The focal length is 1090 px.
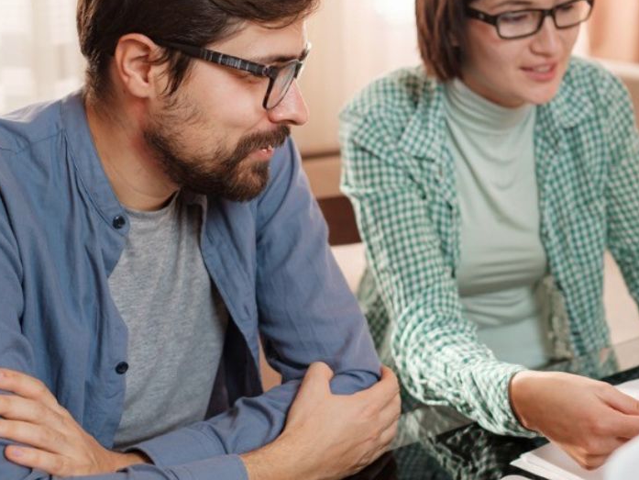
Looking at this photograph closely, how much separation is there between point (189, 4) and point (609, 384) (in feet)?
1.95

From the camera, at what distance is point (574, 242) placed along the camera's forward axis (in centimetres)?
169

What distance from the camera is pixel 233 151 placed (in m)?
1.16

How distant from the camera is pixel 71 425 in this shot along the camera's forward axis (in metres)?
1.03

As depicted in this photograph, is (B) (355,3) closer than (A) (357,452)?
No

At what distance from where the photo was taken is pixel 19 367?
102cm

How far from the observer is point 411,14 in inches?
134

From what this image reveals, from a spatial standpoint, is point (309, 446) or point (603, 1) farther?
point (603, 1)

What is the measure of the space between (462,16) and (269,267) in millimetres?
543

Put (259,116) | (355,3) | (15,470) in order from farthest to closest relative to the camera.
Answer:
(355,3) → (259,116) → (15,470)

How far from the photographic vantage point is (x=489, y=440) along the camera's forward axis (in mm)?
1124

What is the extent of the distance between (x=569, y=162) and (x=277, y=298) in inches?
24.9

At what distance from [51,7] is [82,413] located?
1803mm

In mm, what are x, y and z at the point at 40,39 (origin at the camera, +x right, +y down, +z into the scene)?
(-702, -504, 2752)

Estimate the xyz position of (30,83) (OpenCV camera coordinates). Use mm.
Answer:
(-733, -398, 2775)

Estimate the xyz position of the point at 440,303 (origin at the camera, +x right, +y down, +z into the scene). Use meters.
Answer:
(0.16, 0.08, 1.44)

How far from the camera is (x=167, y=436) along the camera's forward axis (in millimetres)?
1084

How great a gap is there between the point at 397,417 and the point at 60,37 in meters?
1.95

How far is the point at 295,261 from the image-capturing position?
128 cm

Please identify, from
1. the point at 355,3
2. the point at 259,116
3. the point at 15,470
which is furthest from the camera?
the point at 355,3

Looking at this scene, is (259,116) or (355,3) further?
(355,3)

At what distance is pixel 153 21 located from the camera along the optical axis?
1.11 meters

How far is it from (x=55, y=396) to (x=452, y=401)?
436 millimetres
